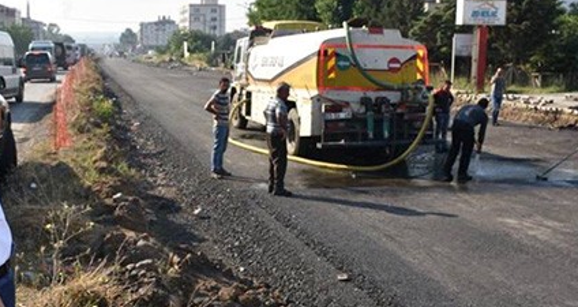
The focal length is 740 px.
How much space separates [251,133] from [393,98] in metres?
5.47

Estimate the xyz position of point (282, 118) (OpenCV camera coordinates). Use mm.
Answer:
(-97, -537, 11276)

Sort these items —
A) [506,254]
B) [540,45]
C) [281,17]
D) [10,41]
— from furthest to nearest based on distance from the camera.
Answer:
[281,17]
[540,45]
[10,41]
[506,254]

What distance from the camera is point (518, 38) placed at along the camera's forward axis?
3942cm

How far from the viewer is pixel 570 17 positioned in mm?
43252

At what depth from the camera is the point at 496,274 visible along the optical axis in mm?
7336

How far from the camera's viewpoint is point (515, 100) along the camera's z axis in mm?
27809

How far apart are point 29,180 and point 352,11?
162 ft

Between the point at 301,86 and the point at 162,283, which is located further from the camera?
the point at 301,86

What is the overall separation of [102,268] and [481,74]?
28.6 metres

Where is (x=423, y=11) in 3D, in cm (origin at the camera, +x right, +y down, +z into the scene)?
(934, -989, 5273)

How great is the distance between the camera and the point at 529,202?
10.9 meters

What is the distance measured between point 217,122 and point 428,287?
650cm

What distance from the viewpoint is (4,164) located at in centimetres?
958

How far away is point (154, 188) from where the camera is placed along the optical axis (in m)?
11.7

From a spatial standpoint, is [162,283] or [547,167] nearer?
[162,283]

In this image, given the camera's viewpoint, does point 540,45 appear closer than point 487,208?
No

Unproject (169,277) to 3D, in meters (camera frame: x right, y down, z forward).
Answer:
(-0.99, 1.03, 6.10)

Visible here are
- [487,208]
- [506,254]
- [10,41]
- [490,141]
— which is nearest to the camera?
[506,254]

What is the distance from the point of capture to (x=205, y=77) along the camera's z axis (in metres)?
51.7

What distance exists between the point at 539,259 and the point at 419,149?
8.89 metres

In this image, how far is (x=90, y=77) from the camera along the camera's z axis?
37.5m

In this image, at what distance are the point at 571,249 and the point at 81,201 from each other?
5613mm
